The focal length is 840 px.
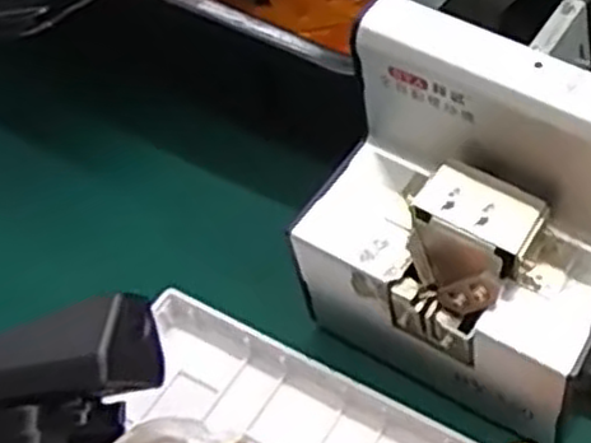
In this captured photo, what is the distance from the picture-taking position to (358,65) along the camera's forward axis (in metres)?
0.334

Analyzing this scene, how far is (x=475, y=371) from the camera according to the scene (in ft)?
1.101

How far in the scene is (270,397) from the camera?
38.9 cm

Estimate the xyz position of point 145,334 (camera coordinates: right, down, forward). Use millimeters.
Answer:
(-45, 35, 302)

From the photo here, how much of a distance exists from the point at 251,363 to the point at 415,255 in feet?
0.361

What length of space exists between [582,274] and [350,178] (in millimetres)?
103

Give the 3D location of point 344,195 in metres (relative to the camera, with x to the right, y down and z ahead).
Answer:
(0.021, -0.011, 0.347)

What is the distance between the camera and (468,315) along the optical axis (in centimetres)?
31.5

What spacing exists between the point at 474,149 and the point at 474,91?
0.034 metres

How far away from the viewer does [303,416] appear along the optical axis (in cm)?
38.0

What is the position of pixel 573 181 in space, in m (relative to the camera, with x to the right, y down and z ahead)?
(0.107, -0.014, 0.313)

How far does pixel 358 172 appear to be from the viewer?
1.161ft

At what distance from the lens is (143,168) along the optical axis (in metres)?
0.511

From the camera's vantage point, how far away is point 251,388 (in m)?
0.394

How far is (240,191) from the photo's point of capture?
488 mm

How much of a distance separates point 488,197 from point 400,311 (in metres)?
0.059

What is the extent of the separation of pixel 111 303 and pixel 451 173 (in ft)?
0.400
